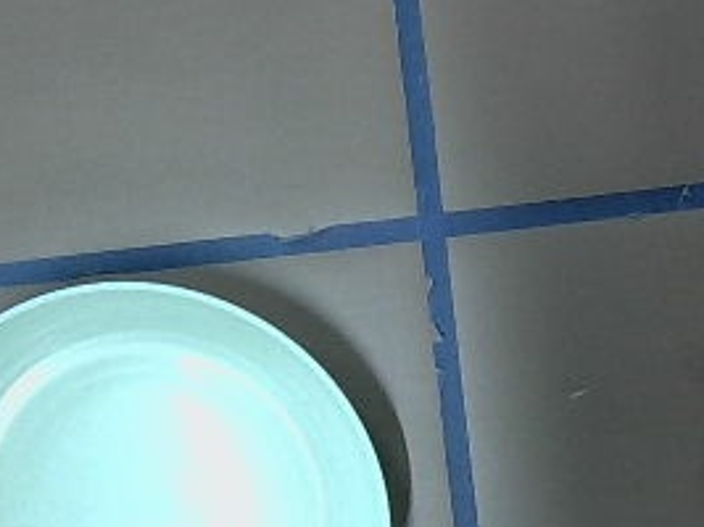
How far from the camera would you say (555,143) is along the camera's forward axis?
0.475m

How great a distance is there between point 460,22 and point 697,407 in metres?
0.178

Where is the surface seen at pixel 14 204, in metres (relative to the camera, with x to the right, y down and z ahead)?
(-0.132, -0.023, 0.502)

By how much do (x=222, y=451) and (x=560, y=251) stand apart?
0.156m

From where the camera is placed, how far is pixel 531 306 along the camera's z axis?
0.483 meters

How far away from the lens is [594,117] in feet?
1.548

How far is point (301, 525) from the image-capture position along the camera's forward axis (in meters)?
0.497

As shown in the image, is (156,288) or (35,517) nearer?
(156,288)

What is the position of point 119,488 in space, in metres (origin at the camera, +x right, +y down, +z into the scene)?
(-0.093, 0.091, 0.504)

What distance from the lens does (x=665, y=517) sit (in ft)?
1.595

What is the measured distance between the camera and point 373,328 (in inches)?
19.34

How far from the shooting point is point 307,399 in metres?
0.485

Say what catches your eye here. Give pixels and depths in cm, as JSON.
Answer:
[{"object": "plate", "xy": [138, 517], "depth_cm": 50.5}]

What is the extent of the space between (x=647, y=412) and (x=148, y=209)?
0.699 feet

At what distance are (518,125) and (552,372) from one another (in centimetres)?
9.9

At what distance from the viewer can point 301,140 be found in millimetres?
486
